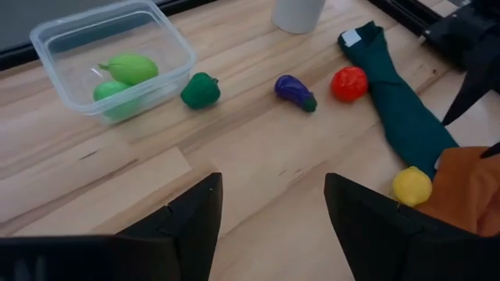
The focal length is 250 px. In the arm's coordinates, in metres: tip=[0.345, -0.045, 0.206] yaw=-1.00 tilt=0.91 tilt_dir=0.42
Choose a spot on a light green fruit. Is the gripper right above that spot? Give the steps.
Light green fruit: at (133, 69)
Going straight down, the gripper lands at: (226, 255)
Offset right in the picture ≈ -0.145 m
Offset up in the picture ≈ 0.230 m
Picture right, in the arm's axes = (cos(yaw), sin(yaw)) = (cos(-1.00), sin(-1.00)) = (0.540, -0.841)
Picture up, in the arm's axes = (-sin(yaw), cos(yaw)) = (0.841, 0.540)
Move = offset right * picture right + offset up * picture up = -0.145 * (0.540, -0.841) + 0.230 * (0.841, 0.540) = (0.115, 0.246) m
New position = tip + move = (0.345, -0.045) + (0.115, 0.246) = (0.460, 0.201) m
Distance to move = sqrt(0.115^2 + 0.246^2) = 0.272 m
Lined up (within 0.02 m)? 0.272 >= 0.02, so no
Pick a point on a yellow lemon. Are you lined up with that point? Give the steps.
Yellow lemon: at (412, 183)
Going straight down, the gripper lands at: (226, 255)
Offset right in the picture ≈ 0.228 m
Offset up in the picture ≈ 0.081 m
Picture right, in the arm's axes = (cos(yaw), sin(yaw)) = (cos(-1.00), sin(-1.00)) = (0.540, -0.841)
Picture up, in the arm's axes = (-sin(yaw), cos(yaw)) = (0.841, 0.540)
Move = offset right * picture right + offset up * picture up = 0.228 * (0.540, -0.841) + 0.081 * (0.841, 0.540) = (0.191, -0.148) m
New position = tip + move = (0.345, -0.045) + (0.191, -0.148) = (0.536, -0.193) m
Distance to move = sqrt(0.191^2 + (-0.148)^2) = 0.242 m
Lined up (within 0.02 m)? 0.242 >= 0.02, so no
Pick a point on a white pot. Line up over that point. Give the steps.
White pot: at (295, 12)
Going straight down, the gripper lands at: (226, 255)
Offset right in the picture ≈ 0.102 m
Offset up in the picture ≈ 0.401 m
Picture right, in the arm's axes = (cos(yaw), sin(yaw)) = (cos(-1.00), sin(-1.00)) = (0.540, -0.841)
Picture up, in the arm's axes = (-sin(yaw), cos(yaw)) = (0.841, 0.540)
Move = offset right * picture right + offset up * picture up = 0.102 * (0.540, -0.841) + 0.401 * (0.841, 0.540) = (0.392, 0.131) m
New position = tip + move = (0.345, -0.045) + (0.392, 0.131) = (0.737, 0.086) m
Distance to move = sqrt(0.392^2 + 0.131^2) = 0.413 m
Lined up before moving (within 0.02 m)? 0.413 >= 0.02, so no
